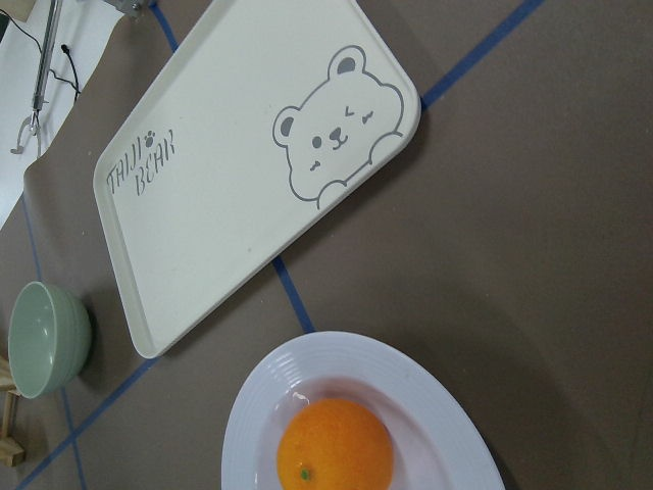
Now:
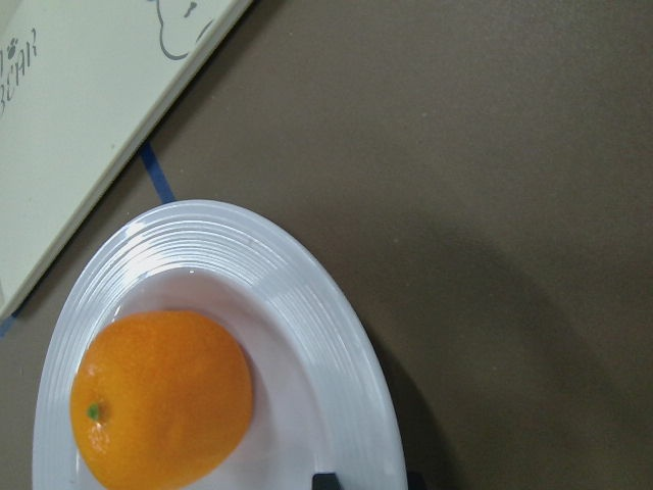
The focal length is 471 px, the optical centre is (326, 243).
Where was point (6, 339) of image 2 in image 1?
[153, 369]
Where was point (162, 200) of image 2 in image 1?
[290, 300]
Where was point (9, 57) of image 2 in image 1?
[147, 145]
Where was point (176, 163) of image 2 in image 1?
[301, 275]
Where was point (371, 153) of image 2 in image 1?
[449, 309]
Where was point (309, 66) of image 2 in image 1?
[407, 236]
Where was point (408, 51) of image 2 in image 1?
[478, 248]
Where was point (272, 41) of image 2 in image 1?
[380, 209]
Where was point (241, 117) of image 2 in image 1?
[354, 256]
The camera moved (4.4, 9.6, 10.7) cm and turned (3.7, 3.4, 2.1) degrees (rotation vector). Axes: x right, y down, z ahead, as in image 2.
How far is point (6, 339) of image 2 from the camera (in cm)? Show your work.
In image 1: (153, 369)
Lens distortion: small
Without the rotation = (153, 369) rotated by (-3.7, -3.4, -2.1) degrees = (122, 413)
Shift in x = 122 - 6 = 116 px
Pixels from centre = 122 - 326 = -204 px
Depth = (focal length * move right - pixels from centre * move ahead) / shift = (471 * 4.4 - (-204) * 10.7) / 116 = (2072.4 - (-2182.8)) / 116 = 4255.2 / 116 = 36.7 cm
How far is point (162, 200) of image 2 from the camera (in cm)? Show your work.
In image 1: (290, 300)
Lens distortion: small
Without the rotation = (290, 300) rotated by (-3.7, -3.4, -2.1) degrees = (264, 333)
Shift in y = 333 - 200 = 133 px
Pixels from centre = 333 - 243 = 90 px
Depth = (focal length * move down - pixels from centre * move ahead) / shift = (471 * 9.6 - 90 * 10.7) / 133 = (4521.6 - 963) / 133 = 3558.6 / 133 = 26.8 cm
